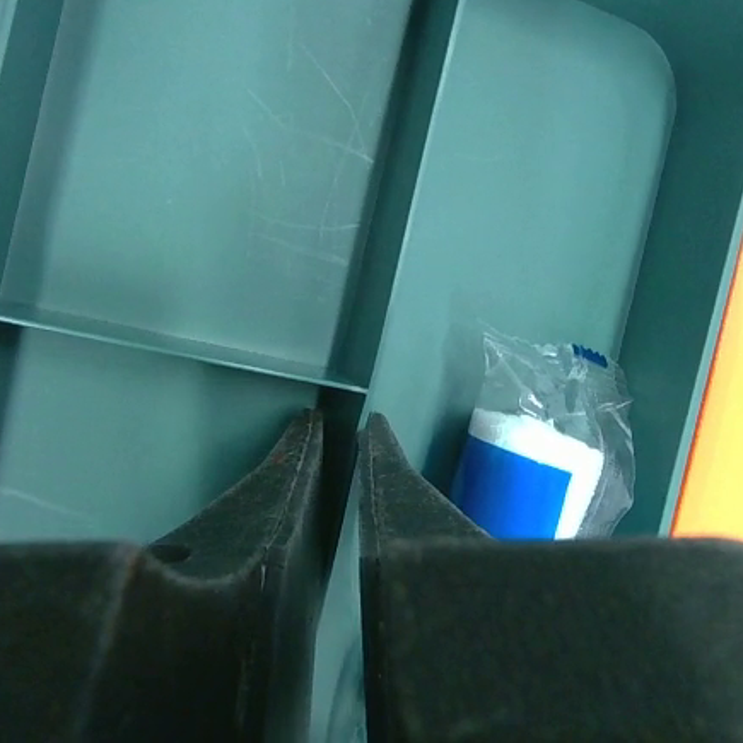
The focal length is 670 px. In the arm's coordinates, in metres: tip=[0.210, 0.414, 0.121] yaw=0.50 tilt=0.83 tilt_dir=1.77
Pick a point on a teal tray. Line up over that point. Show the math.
Teal tray: at (270, 157)
Spot straight below the gripper: (339, 421)
Offset right in the picture: about -0.015 m
Offset up in the picture: about 0.058 m
Picture right, in the arm's axes = (cos(yaw), sin(yaw)) = (cos(0.50), sin(0.50)) = (0.878, 0.479)
Picture up, in the arm's axes = (-sin(yaw), cos(yaw)) = (-0.479, 0.878)
Move = offset right * picture right + offset up * picture up = -0.015 * (0.878, 0.479) + 0.058 * (-0.479, 0.878) = (-0.041, 0.044) m
Target = tip + move = (0.210, 0.414) + (-0.041, 0.044) = (0.169, 0.458) m
Length of the move = sqrt((-0.041)^2 + 0.044^2) = 0.060 m
Already lined up (within 0.02 m)? 0.060 >= 0.02, so no
